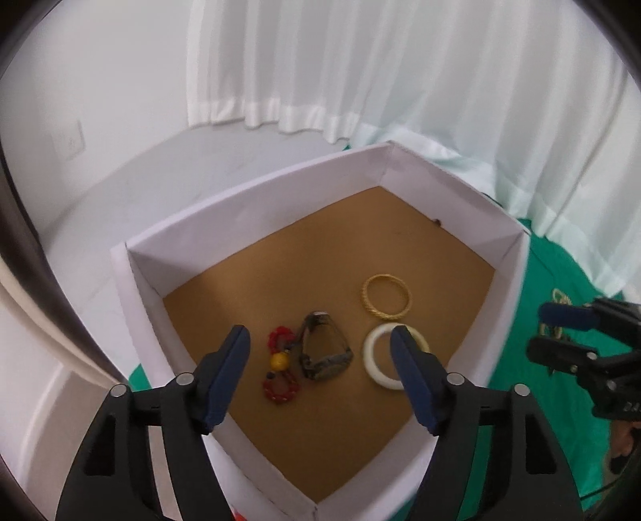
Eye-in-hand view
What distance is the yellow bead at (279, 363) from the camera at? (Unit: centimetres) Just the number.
22.1
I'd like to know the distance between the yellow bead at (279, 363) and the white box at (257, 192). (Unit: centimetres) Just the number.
19.4
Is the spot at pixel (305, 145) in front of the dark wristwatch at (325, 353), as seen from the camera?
No
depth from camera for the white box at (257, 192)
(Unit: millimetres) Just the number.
281
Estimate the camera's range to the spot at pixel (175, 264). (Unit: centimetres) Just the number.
24.8
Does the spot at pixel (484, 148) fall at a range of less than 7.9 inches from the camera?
No
